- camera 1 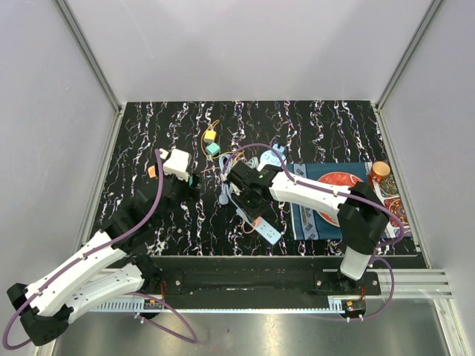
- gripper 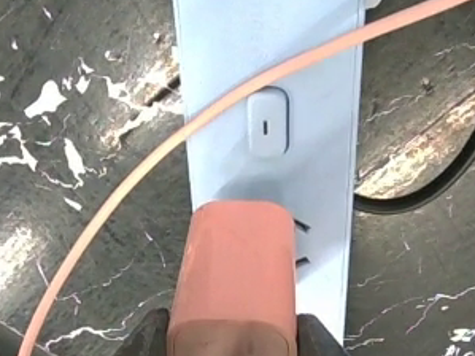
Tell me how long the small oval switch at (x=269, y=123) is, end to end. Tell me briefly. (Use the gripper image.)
About 1.7 centimetres.

